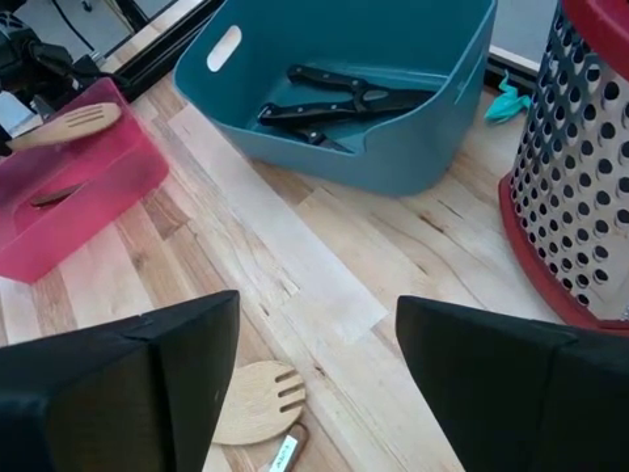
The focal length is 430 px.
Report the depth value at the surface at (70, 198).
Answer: About 46.4 centimeters
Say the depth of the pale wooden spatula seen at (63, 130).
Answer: About 51.7 centimeters
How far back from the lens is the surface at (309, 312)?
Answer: About 37.2 centimeters
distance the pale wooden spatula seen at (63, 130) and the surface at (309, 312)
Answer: About 40.1 centimeters
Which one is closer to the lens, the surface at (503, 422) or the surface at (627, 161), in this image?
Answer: The surface at (503, 422)
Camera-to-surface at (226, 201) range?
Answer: About 47.0 centimeters
